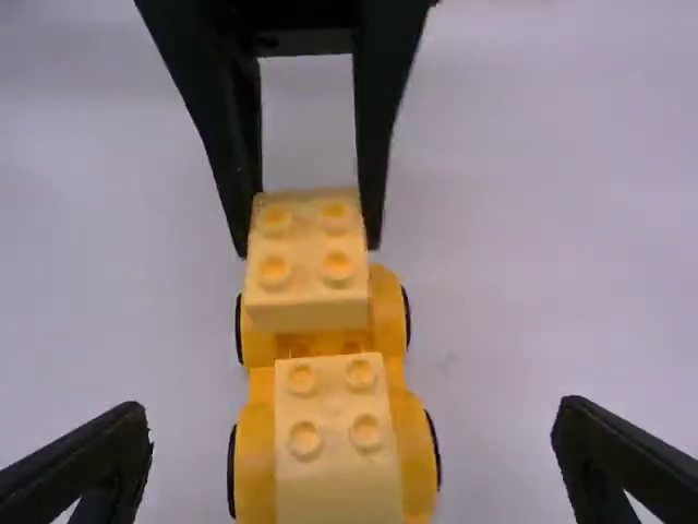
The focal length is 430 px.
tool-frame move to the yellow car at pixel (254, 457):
Left 2.6 cm, down 2.3 cm, forward 1.0 cm.
